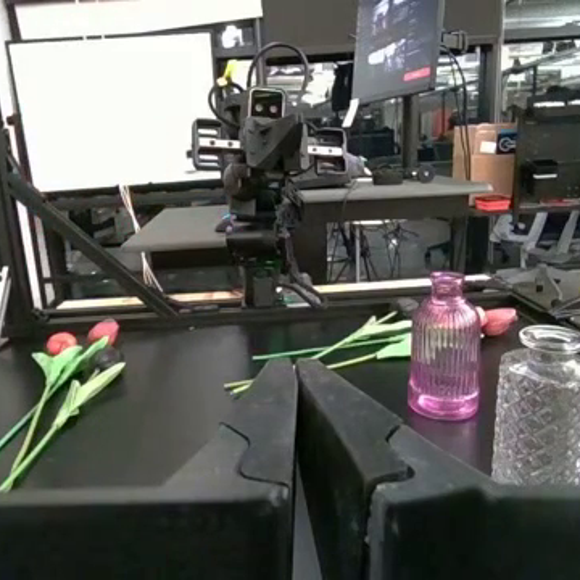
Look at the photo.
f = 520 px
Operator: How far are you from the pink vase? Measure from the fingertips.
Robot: Close to 377mm.
